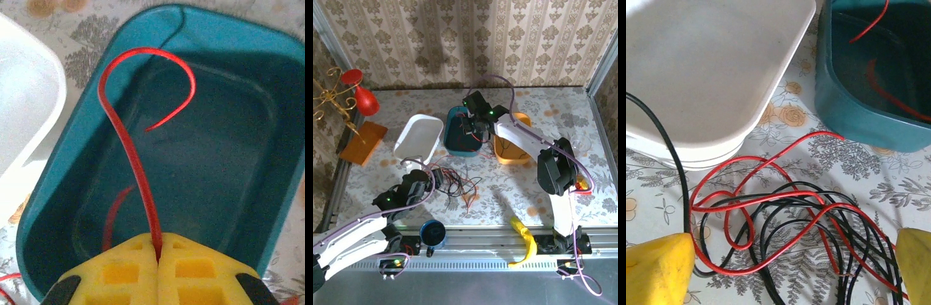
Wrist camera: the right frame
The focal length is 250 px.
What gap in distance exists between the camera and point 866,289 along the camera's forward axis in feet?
0.652

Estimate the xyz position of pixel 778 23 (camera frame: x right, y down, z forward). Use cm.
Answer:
(0.1, -15.7, 30.0)

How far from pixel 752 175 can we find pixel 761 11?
0.215 m

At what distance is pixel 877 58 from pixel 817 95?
0.497 feet

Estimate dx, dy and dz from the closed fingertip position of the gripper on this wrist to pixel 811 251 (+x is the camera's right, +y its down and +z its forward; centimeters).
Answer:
(2.1, 4.7, 11.0)

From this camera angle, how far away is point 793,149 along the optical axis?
0.245 metres

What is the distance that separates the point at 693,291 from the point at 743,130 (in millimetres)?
116

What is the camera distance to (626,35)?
24.3 centimetres

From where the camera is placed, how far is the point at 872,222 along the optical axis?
0.693 feet

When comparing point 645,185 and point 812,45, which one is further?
point 812,45

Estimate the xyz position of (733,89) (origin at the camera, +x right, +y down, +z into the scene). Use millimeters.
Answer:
(-47, -64, 257)

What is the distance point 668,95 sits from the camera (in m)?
0.236

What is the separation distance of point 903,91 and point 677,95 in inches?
10.96

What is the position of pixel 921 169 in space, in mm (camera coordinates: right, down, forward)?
(163, 19, 272)

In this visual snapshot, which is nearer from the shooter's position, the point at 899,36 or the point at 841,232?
the point at 841,232

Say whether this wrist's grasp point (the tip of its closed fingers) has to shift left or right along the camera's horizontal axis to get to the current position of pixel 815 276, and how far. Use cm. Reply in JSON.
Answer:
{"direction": "right", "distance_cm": 2.3}

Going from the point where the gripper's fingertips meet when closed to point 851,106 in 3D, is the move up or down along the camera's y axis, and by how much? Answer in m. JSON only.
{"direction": "up", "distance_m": 0.073}

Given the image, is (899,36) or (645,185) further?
(899,36)

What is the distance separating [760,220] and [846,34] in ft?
0.957

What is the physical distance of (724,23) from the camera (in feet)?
0.984

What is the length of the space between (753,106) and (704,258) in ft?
0.492

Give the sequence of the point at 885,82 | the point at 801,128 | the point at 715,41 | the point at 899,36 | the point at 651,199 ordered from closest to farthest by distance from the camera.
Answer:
1. the point at 651,199
2. the point at 801,128
3. the point at 715,41
4. the point at 885,82
5. the point at 899,36

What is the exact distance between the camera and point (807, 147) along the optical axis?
0.250 meters

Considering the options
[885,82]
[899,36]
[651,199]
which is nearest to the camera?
[651,199]

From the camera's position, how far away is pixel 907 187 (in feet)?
0.839

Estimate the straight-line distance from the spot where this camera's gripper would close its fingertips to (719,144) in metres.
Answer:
0.086

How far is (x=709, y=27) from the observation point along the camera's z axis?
11.50 inches
